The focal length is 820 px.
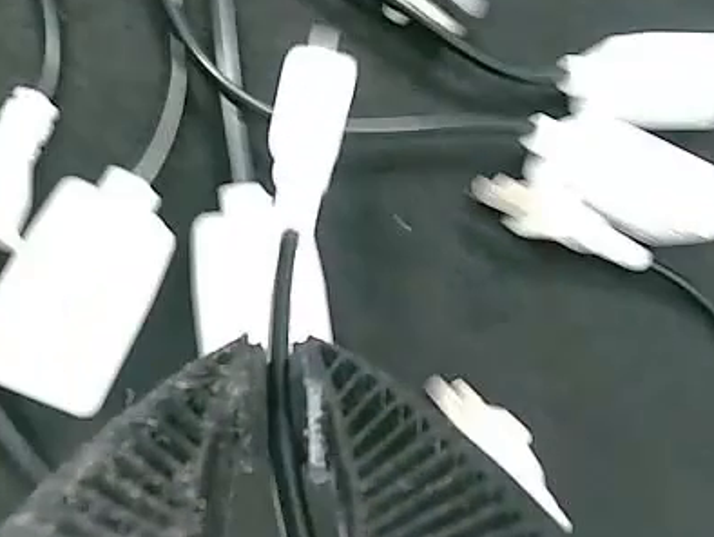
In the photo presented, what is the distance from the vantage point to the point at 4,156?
0.644 feet

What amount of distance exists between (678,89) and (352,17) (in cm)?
9.4

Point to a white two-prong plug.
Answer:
(314, 107)

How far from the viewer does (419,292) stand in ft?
0.779

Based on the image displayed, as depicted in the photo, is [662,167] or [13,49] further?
[662,167]

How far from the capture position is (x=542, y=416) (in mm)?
248

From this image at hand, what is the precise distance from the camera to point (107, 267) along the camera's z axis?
7.61 inches

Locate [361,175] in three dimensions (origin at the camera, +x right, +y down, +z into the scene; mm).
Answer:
(1, -27, 234)

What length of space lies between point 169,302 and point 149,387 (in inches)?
0.89

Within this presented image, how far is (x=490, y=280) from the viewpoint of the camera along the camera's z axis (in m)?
0.244

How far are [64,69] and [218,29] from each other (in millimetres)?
42

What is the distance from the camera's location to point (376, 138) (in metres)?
0.235

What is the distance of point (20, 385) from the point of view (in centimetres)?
19.3

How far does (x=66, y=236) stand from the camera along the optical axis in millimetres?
192

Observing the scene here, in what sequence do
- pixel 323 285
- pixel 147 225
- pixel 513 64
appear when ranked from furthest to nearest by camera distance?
pixel 513 64
pixel 323 285
pixel 147 225

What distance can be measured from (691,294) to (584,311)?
0.127 ft

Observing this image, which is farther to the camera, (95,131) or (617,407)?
(617,407)

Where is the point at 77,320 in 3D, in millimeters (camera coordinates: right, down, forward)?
(-65, 12, 191)
